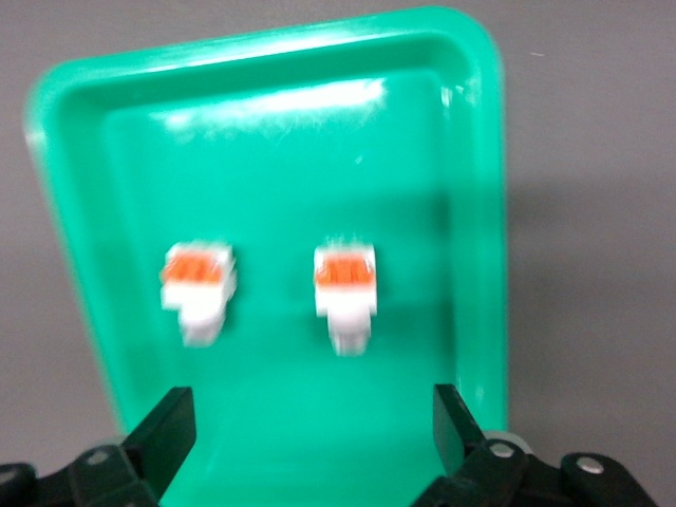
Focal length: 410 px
1. Which is nearer to the camera, would you say: the surface at <170, 473> or the surface at <219, 407>? Answer in a sentence.
Between the surface at <170, 473> and the surface at <219, 407>, the one closer to the camera is the surface at <170, 473>.
2. what is distance of the surface at <175, 333> to the camera
Tell me briefly.
The surface at <175, 333> sits 301 millimeters from the camera.
3. please estimate depth for the surface at <592, 388>
Tell me briefly.
The surface at <592, 388> is at a depth of 289 millimeters.
4. From this vantage point, how far off is the surface at <636, 352>? Answer in a sentence.
The camera is separated from the surface at <636, 352> by 279 millimeters.
